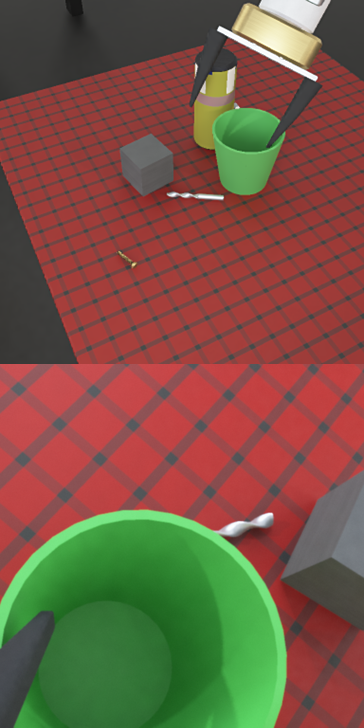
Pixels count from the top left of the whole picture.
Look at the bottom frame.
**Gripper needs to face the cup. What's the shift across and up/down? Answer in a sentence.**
2.8cm left and 4.1cm down should do it.

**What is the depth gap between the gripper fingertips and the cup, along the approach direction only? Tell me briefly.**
About 6.6cm.

